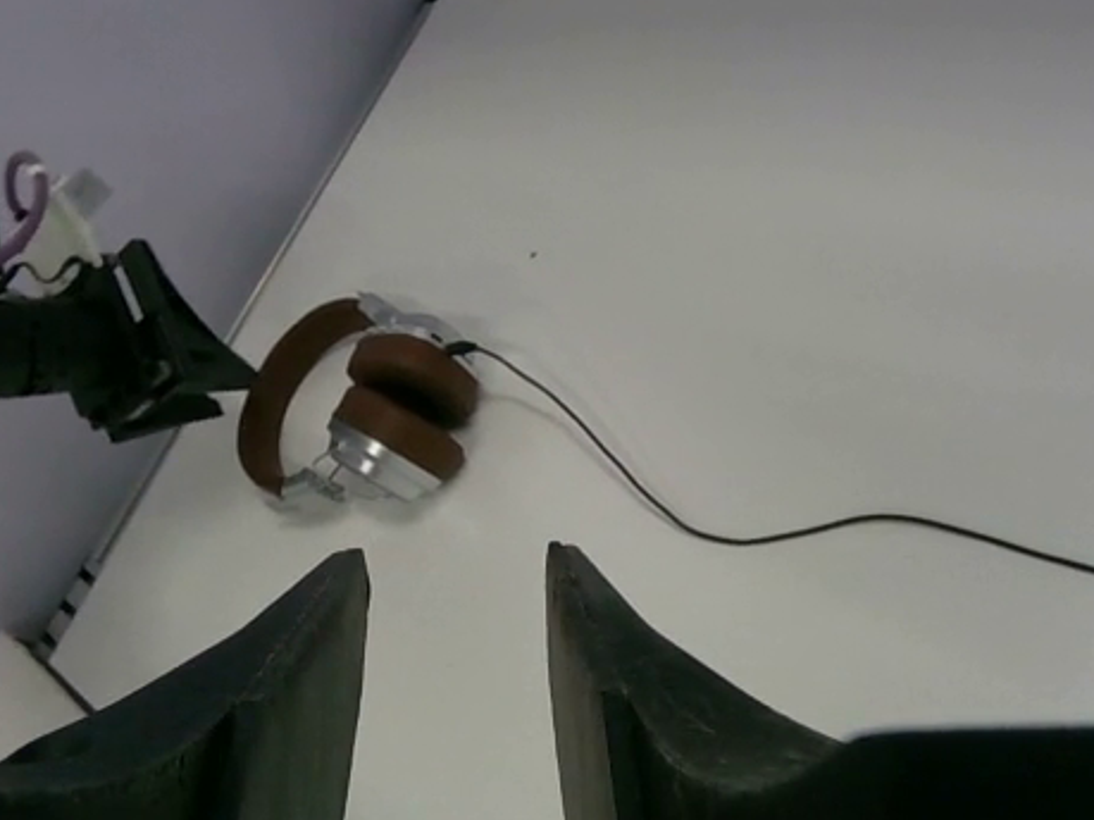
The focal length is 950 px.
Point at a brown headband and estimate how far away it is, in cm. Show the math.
Pixel: (332, 320)
Edge pixels: (246, 474), (343, 298)
Apparent size = √((343 - 246)² + (474 - 298)²) = 201 px
Physical size ≈ 14.3 cm
Distance from the camera = focal length · physical size / apparent size = 950 · 14.3 / 201 = 67.6 cm
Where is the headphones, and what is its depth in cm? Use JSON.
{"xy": [413, 392], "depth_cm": 56.1}
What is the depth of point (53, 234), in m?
0.543
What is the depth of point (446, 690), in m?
0.515
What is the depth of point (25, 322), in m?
0.506
